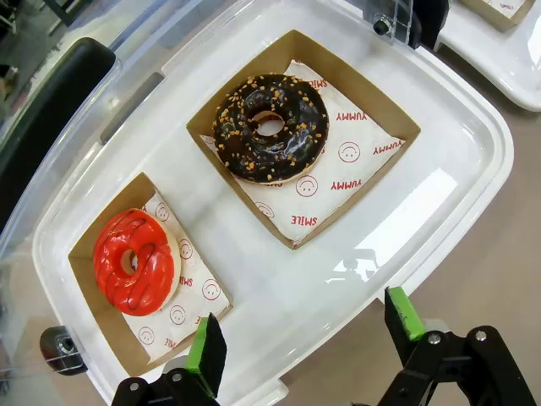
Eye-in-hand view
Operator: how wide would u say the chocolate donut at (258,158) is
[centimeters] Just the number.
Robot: 9.1
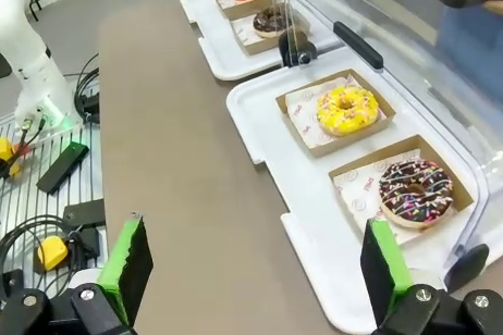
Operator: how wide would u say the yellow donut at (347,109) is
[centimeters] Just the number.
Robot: 9.1
